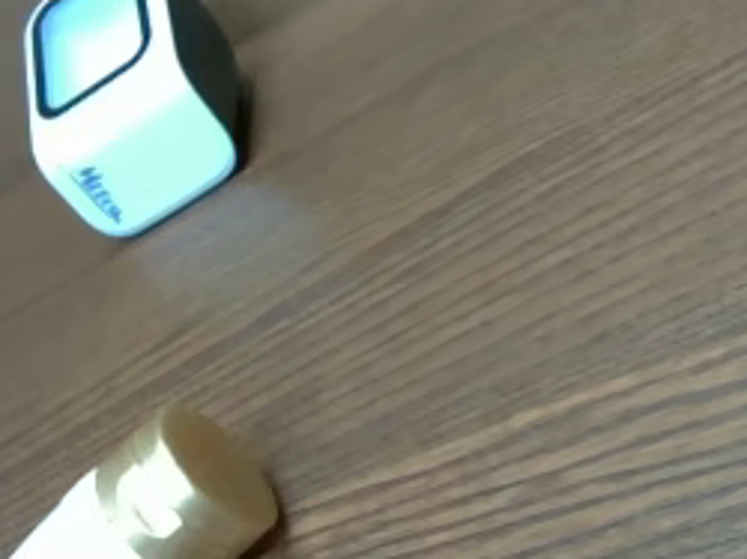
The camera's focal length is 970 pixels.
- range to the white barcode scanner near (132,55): 458 mm
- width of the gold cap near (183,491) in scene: 45 mm
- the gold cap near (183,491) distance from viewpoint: 266 mm
